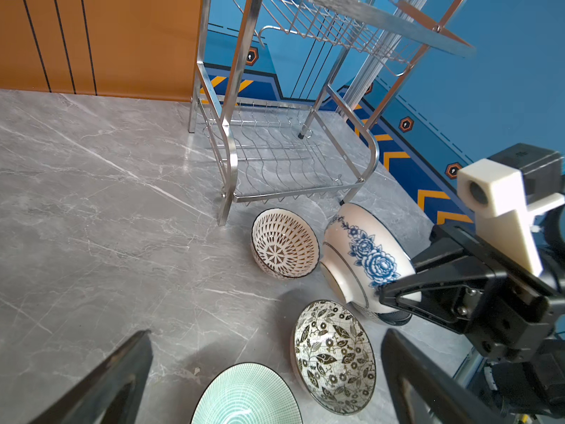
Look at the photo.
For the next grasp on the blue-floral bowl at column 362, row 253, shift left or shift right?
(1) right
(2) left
1
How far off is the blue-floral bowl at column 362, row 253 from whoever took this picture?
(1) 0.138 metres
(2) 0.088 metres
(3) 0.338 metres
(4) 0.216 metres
4
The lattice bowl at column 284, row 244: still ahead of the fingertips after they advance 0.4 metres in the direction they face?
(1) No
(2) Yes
1
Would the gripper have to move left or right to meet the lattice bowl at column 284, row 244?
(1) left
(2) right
2
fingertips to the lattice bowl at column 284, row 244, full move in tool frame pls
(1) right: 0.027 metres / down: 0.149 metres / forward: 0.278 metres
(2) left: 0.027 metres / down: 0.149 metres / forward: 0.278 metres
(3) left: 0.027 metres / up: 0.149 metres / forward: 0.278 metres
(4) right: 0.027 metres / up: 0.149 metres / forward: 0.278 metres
1
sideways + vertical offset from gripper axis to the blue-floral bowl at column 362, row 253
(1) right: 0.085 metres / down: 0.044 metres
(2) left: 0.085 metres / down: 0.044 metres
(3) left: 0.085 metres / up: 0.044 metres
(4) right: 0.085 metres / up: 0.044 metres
1
